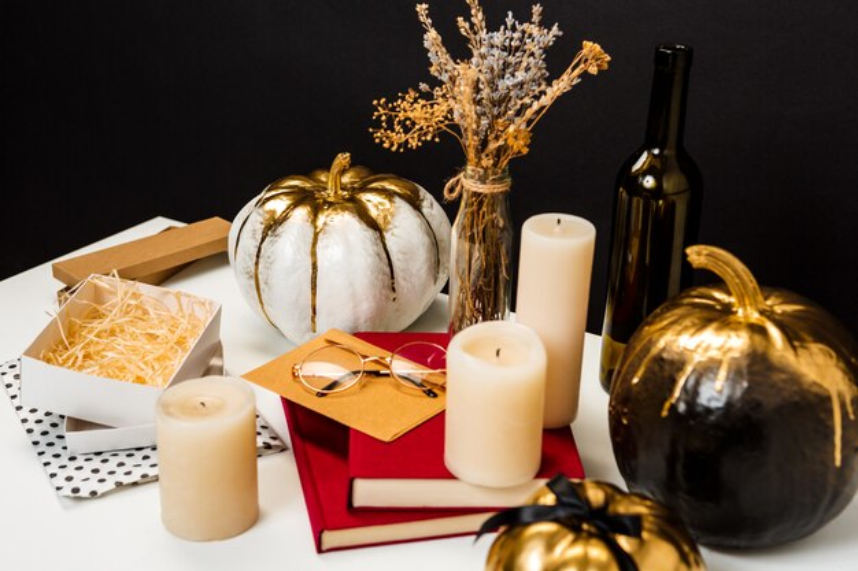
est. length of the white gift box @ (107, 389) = 16.5 centimeters
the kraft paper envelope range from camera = 119.0 centimeters
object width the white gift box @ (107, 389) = 11.7 centimeters
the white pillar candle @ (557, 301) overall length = 16.1 centimeters
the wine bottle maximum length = 28.5 centimeters
